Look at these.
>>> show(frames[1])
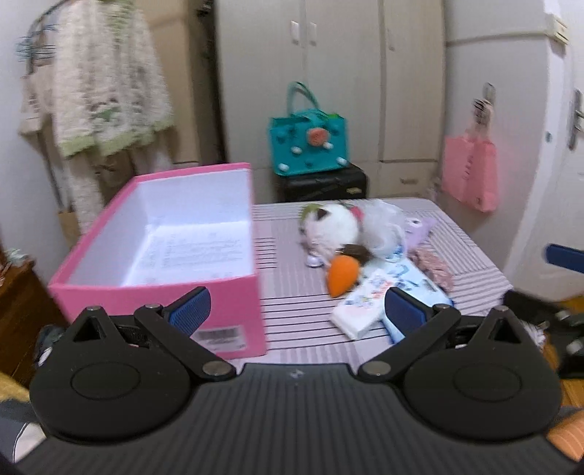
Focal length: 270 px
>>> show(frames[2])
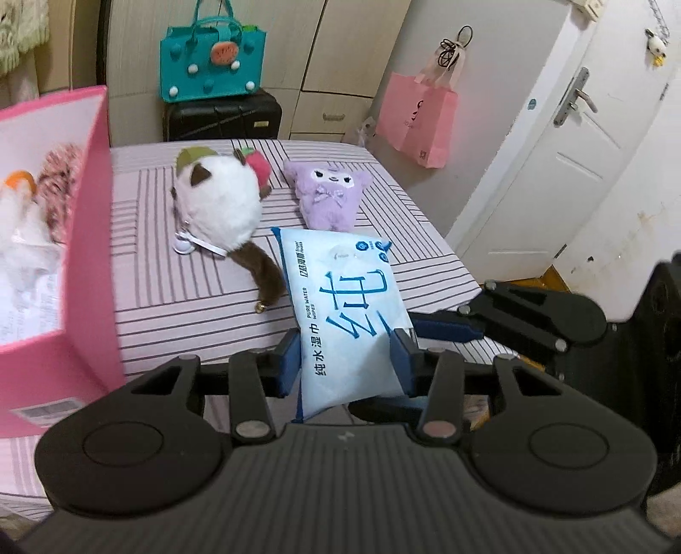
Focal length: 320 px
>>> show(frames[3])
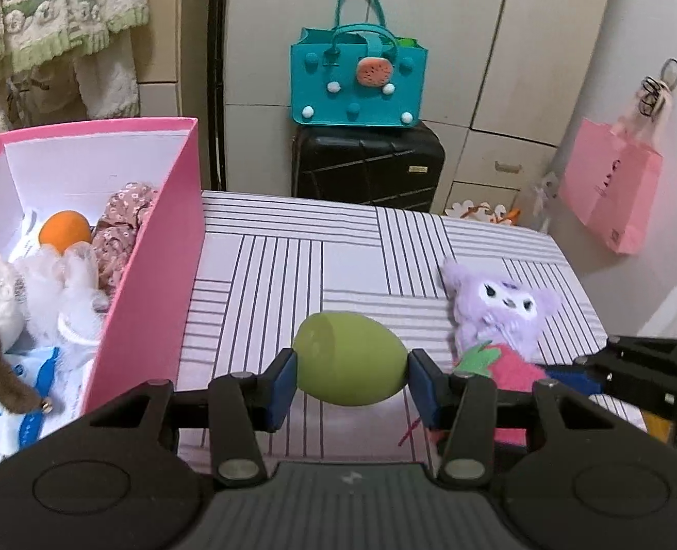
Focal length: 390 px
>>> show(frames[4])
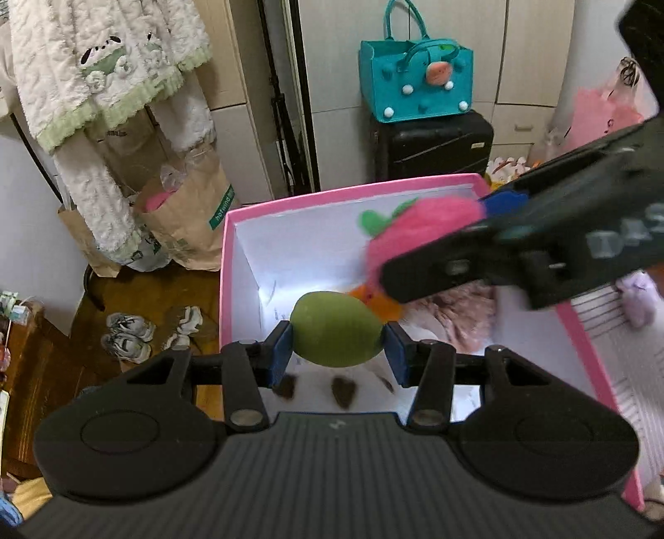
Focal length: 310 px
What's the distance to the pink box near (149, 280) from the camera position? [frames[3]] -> around 0.168 m
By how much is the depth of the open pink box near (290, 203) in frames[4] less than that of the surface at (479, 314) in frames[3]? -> 0.044 m
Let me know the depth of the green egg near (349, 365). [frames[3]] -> around 0.136 m
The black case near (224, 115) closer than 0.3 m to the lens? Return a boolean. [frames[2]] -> false
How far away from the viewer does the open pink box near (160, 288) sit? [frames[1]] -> around 0.180 m
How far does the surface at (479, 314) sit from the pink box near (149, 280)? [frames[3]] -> around 0.211 m
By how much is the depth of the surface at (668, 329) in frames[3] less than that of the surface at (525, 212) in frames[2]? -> 0.347 m
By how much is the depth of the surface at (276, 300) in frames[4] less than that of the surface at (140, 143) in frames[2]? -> 0.576 m
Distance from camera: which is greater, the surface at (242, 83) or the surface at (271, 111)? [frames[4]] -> the surface at (271, 111)
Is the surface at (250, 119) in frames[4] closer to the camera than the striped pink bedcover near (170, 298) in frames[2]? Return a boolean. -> false
